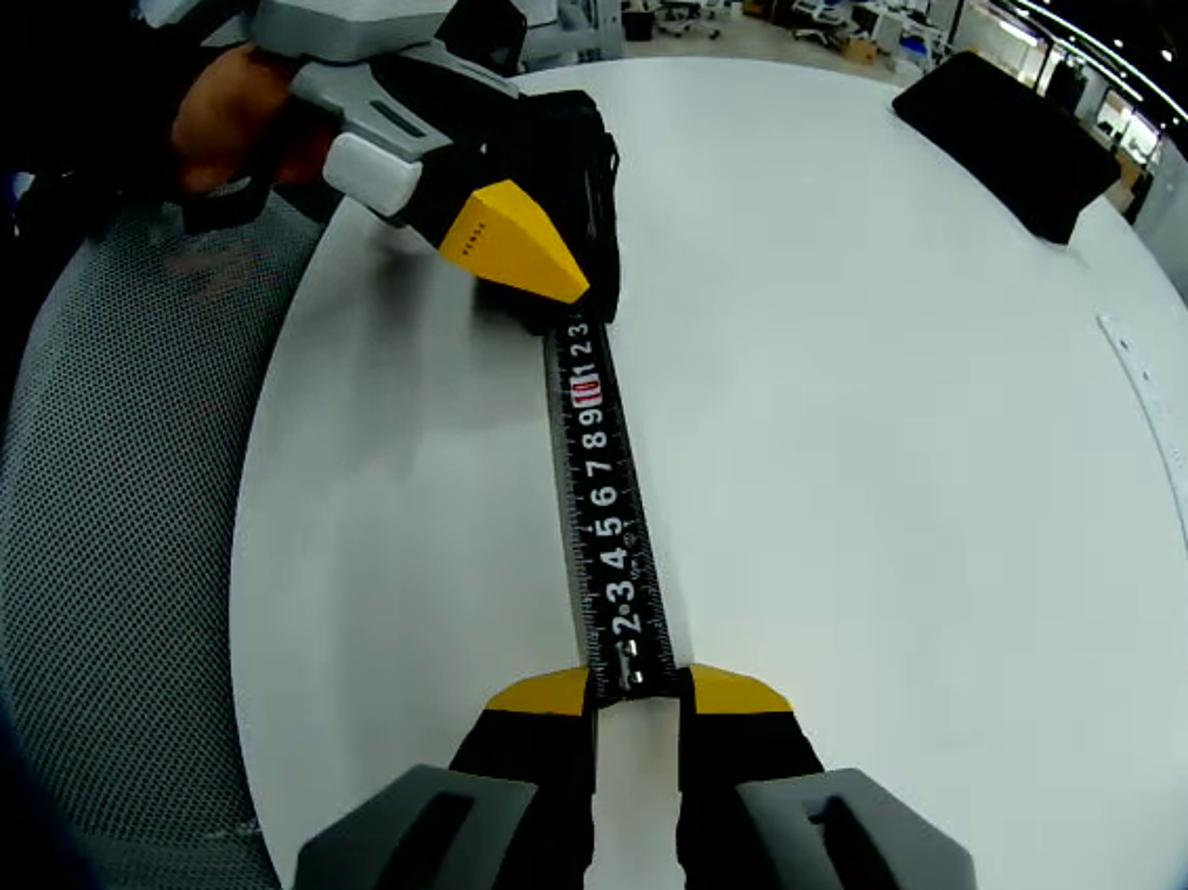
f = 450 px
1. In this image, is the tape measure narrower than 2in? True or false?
True
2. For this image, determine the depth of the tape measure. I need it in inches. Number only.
4
